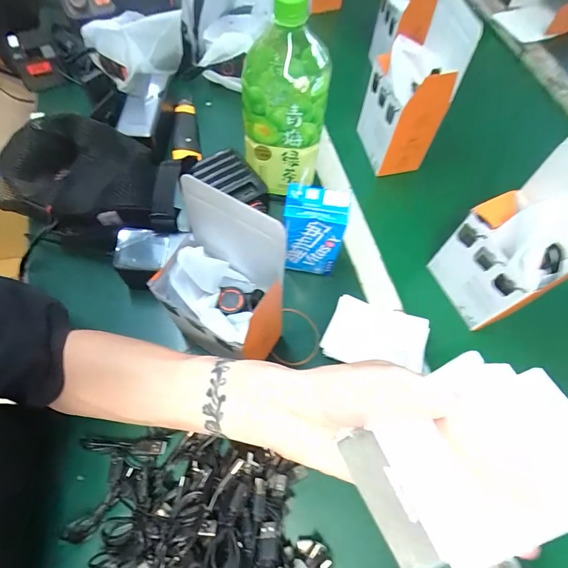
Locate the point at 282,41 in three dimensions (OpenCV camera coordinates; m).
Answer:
(-0.002, -0.247, 0.369)

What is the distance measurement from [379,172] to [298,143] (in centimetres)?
16.9

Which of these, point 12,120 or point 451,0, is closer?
point 451,0

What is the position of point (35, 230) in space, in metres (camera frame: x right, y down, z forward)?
(-0.306, -0.066, 0.423)

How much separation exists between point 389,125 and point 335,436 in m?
0.385

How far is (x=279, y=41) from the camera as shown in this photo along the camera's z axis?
37.1cm

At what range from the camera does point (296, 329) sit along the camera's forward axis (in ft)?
1.395

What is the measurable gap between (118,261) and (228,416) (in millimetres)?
237

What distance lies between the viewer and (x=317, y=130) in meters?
0.391

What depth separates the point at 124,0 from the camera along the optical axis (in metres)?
0.508

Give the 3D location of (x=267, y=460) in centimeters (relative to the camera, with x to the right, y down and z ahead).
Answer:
(-1.5, 16.4, 32.0)

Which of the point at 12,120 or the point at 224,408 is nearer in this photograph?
the point at 224,408

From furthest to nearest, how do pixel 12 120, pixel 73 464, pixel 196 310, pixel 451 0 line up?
pixel 12 120
pixel 451 0
pixel 73 464
pixel 196 310

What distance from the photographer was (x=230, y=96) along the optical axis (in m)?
0.546

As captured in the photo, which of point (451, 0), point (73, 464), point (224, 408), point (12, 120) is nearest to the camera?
point (224, 408)

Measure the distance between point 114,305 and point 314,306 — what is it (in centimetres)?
24.7

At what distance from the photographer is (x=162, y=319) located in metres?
0.427

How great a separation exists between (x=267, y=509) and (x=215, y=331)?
15.8 centimetres

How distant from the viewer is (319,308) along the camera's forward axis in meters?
0.425

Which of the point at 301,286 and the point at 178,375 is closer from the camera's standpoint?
the point at 178,375

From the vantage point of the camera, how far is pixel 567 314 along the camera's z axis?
1.232ft

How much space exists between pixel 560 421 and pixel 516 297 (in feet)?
0.582

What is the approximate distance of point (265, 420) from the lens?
8.61 inches
